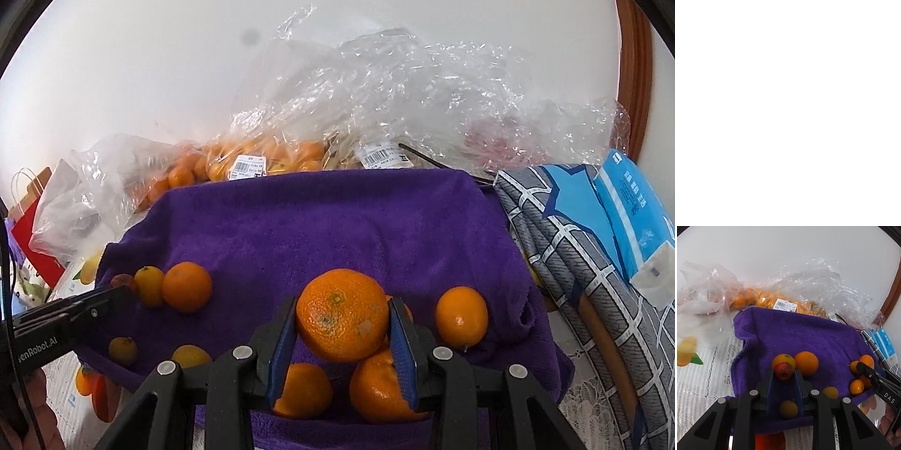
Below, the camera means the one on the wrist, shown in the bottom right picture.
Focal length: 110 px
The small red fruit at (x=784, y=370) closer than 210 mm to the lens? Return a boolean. true
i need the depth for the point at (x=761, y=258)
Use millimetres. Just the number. 255
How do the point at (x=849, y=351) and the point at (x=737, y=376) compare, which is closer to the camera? point at (x=737, y=376)
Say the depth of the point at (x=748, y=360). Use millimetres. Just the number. 125
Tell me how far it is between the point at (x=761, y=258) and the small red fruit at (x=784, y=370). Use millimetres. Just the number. 327
